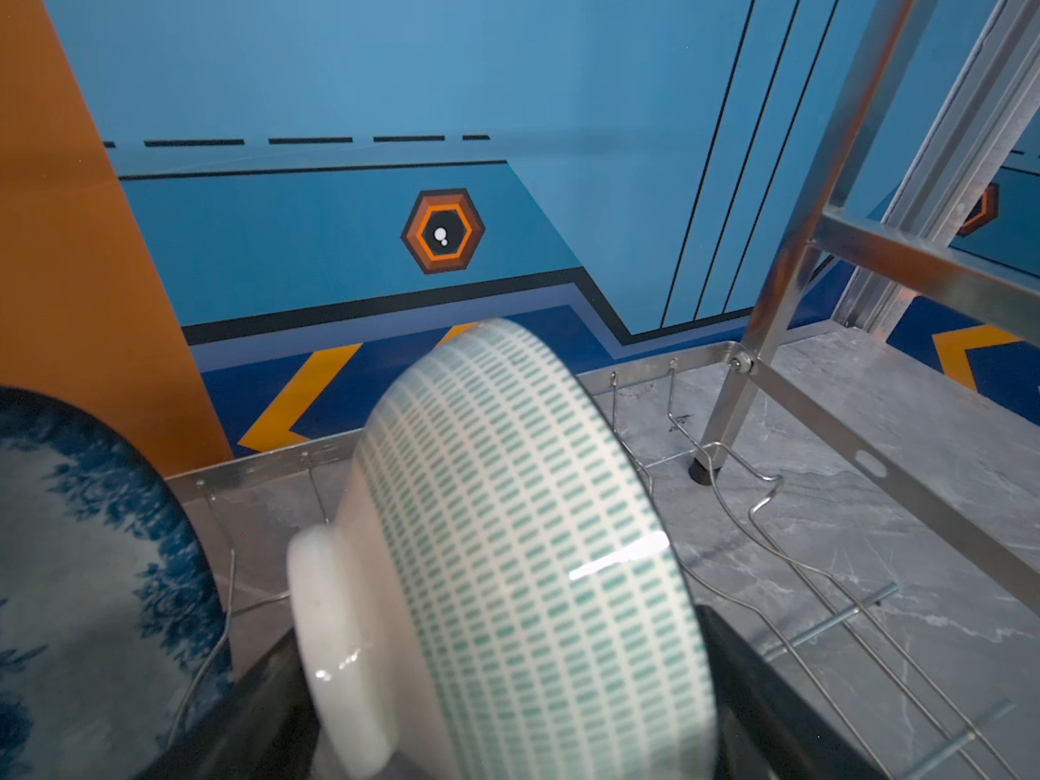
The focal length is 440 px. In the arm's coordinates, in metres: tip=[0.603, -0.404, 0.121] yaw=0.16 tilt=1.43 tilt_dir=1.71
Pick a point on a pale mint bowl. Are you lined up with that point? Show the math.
Pale mint bowl: pixel (509, 541)
Where the gripper would land if it went straight down: (513, 630)
Gap right in the image ≈ -0.005 m
Gap up in the image ≈ -0.009 m (measured in the arm's xy plane; from this camera angle, the point appears above the landing spot)
Image right, in the arm's axes = (cos(yaw), sin(yaw)) = (cos(0.16), sin(0.16)) = (0.987, 0.159)
Image up, in the arm's axes = (-sin(yaw), cos(yaw)) = (-0.159, 0.987)
Move = gap right · image right + gap up · image up = -0.005 · (0.987, 0.159) + (-0.009) · (-0.159, 0.987) = (-0.004, -0.010) m
Target = tip + move = (0.603, -0.404) + (-0.004, -0.010) = (0.599, -0.414) m
Length of the move = √((-0.004)² + (-0.010)²) = 0.011 m
Lined up (within 0.02 m)? 0.011 < 0.02, so yes
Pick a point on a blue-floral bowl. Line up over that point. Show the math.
Blue-floral bowl: pixel (4, 573)
Where the gripper would land if it went straight down: (513, 630)
Gap right in the image ≈ -0.125 m
Gap up in the image ≈ 0.015 m
Image right, in the arm's axes = (cos(yaw), sin(yaw)) = (cos(0.16), sin(0.16)) = (0.987, 0.159)
Image up, in the arm's axes = (-sin(yaw), cos(yaw)) = (-0.159, 0.987)
Move = gap right · image right + gap up · image up = -0.125 · (0.987, 0.159) + 0.015 · (-0.159, 0.987) = (-0.126, -0.005) m
Target = tip + move = (0.603, -0.404) + (-0.126, -0.005) = (0.477, -0.409) m
Length of the move = √((-0.126)² + (-0.005)²) = 0.126 m
Lined up before moving (within 0.02 m)? 0.126 ≥ 0.02, so no
